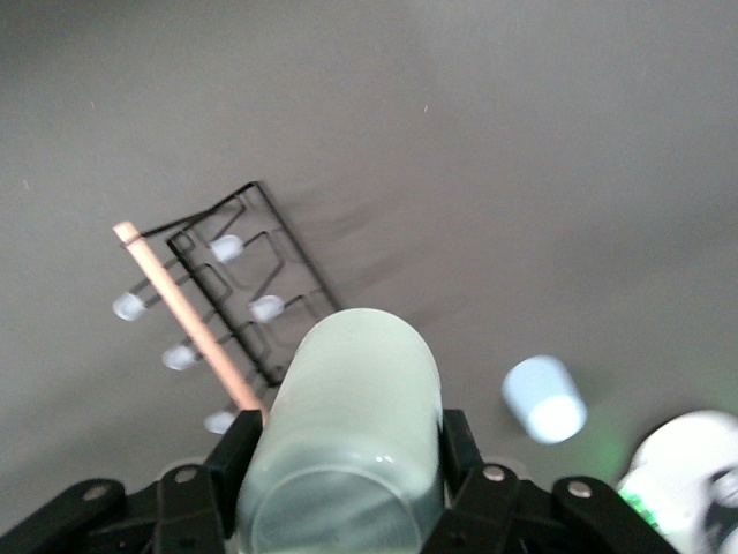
Measured point to point, the blue cup seen at <546, 398> and the holder seen at <248, 283> are thirty-seven centimetres apart.
Straight-line distance, the surface at <629, 491> to the green cup seen at <352, 427>: sixty-four centimetres.
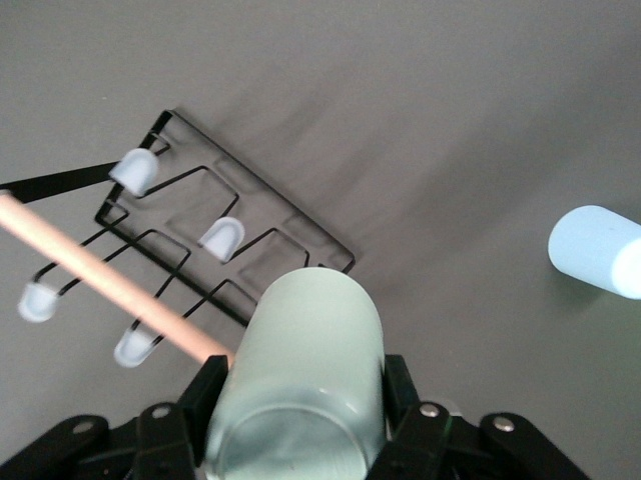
Measured point to point, the holder seen at <299, 225> and the light blue cup seen at <596, 250> are twenty-seven centimetres apart.
Straight-line distance, the green cup seen at <305, 360> to the surface at <188, 104>: thirty centimetres.
